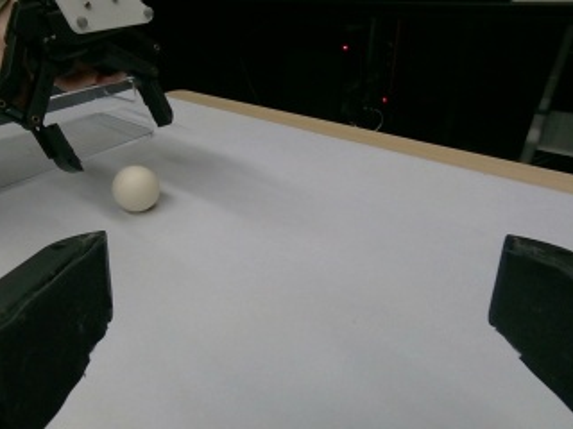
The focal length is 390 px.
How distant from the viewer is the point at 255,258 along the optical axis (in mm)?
284

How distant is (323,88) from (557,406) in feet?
4.71

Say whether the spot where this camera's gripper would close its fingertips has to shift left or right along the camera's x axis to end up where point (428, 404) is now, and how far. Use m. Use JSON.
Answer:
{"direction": "right", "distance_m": 0.066}

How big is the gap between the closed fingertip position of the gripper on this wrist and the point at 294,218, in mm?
215

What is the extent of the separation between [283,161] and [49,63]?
234mm

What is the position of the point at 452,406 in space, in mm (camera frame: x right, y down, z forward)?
(78, 91, 189)

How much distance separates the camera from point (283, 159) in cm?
42.6

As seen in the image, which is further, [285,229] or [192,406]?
[285,229]

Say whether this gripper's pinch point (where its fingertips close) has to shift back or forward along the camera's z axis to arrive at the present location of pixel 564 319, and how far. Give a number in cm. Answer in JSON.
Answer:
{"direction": "back", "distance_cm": 3.8}

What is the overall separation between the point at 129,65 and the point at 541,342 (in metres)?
0.34

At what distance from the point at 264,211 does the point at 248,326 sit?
0.13 m

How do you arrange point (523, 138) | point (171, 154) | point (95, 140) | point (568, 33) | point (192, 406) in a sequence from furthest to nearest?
point (523, 138), point (568, 33), point (95, 140), point (171, 154), point (192, 406)

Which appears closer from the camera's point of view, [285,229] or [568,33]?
[285,229]

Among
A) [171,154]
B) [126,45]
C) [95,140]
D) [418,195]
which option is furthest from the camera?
[95,140]

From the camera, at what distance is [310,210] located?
1.116 feet

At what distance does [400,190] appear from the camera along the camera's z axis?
1.199 ft

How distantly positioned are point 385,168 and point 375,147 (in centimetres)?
5.5

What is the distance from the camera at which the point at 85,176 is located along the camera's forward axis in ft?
1.33

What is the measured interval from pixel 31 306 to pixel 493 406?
0.20m

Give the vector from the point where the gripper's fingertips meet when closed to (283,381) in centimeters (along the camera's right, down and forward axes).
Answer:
(-0.3, 8.0, 8.7)

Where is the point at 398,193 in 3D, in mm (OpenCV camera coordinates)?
(101, -19, 359)

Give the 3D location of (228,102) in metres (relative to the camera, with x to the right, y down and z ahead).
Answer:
(-0.094, -0.179, 0.619)

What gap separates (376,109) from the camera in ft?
5.81

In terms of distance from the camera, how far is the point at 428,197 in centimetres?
35.4

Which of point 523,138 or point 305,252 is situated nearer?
point 305,252

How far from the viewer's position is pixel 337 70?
1.45 meters

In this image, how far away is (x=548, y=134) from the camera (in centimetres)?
148.7
